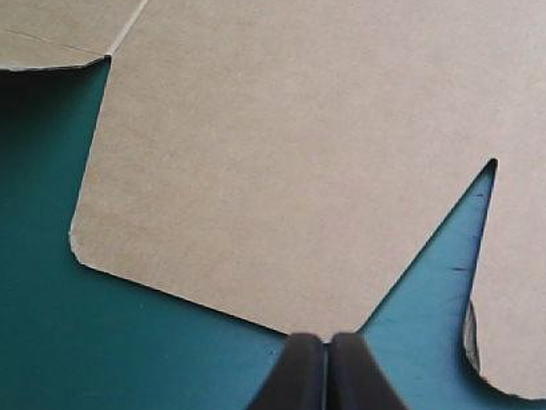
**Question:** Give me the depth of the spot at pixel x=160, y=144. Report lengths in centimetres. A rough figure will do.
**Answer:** 27 cm

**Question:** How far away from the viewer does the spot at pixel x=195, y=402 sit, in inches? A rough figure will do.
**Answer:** 9 in

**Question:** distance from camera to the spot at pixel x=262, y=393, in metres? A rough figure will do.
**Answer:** 0.09 m

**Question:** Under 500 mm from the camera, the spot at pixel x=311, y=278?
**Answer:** yes

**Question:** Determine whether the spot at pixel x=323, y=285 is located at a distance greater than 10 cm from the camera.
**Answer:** yes

